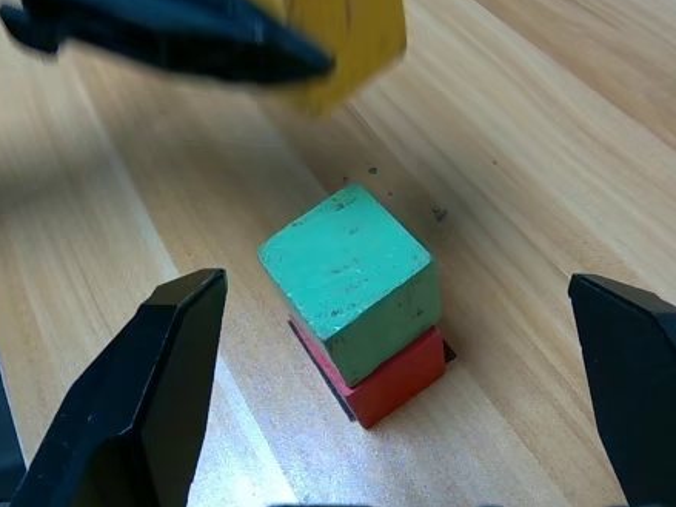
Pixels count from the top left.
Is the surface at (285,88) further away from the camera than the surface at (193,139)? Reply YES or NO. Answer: NO.
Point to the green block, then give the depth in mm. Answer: (353,281), 177 mm
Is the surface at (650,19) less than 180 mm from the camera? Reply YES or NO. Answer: NO.
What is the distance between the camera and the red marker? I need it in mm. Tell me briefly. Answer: I don't see the red marker anywhere in the frame.
